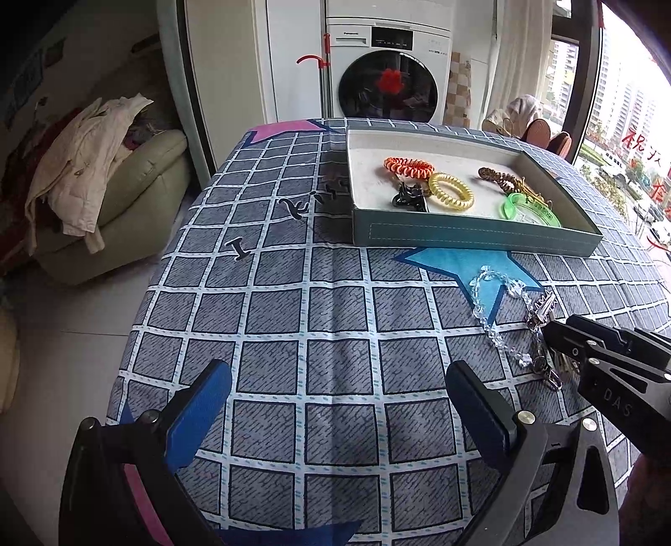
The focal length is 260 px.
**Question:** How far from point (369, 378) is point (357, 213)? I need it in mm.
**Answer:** about 110 mm

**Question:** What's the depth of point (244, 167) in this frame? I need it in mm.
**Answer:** about 311 mm

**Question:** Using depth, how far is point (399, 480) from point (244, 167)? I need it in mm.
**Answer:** about 370 mm

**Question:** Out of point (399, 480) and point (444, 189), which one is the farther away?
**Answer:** point (444, 189)

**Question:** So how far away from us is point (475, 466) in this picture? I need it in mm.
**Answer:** about 100 mm

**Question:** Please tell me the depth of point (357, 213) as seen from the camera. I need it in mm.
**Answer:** about 177 mm

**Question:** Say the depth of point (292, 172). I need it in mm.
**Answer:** about 286 mm

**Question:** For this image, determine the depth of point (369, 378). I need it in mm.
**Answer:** about 137 mm

